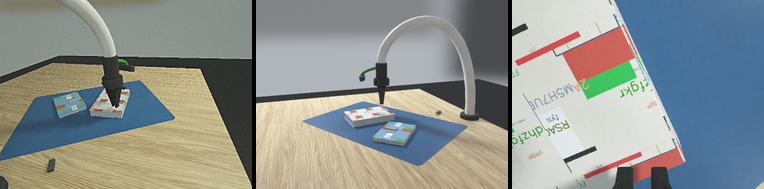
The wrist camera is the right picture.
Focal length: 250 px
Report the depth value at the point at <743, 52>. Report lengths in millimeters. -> about 174 mm
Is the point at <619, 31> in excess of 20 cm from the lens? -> no
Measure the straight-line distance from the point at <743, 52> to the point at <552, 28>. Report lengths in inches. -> about 5.0 in
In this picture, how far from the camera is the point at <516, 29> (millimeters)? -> about 141 mm
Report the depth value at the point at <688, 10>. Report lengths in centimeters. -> about 16.6 cm
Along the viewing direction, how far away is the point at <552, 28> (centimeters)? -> about 14.1 cm
